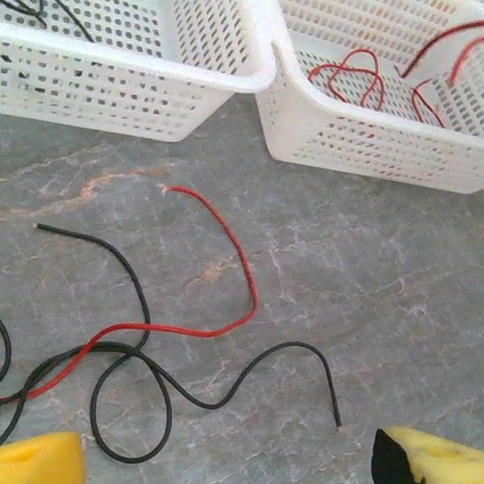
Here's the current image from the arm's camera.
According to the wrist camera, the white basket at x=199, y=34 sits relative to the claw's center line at 9 centimeters up.
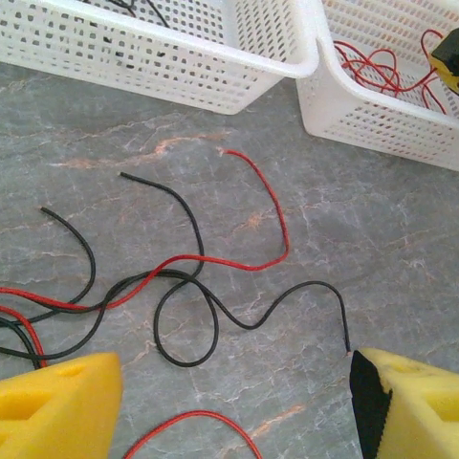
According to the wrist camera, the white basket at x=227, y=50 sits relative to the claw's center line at 7 centimeters up.
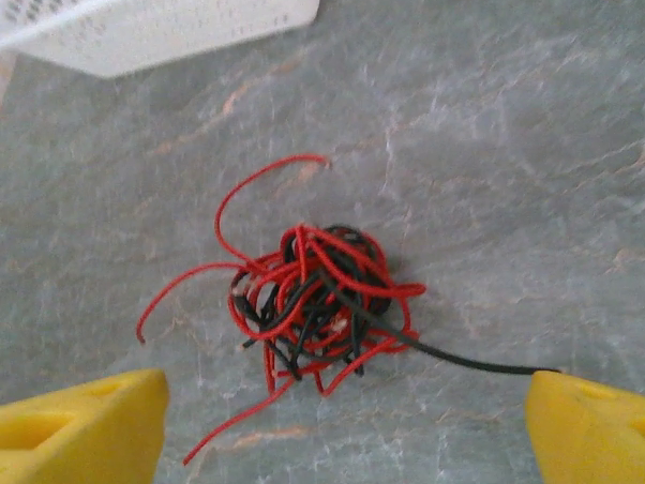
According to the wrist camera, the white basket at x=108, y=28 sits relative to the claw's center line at 7 centimeters up.
